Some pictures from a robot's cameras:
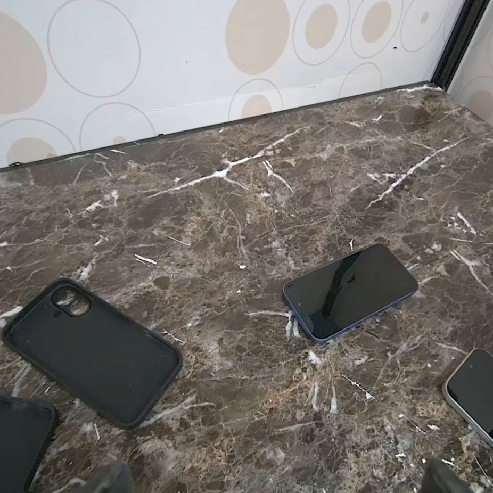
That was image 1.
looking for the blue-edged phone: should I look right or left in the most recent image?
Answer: right
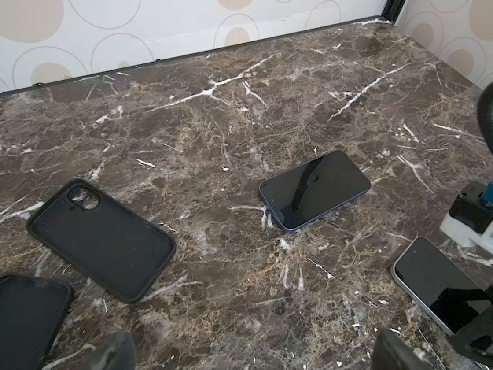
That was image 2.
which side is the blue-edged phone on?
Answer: right
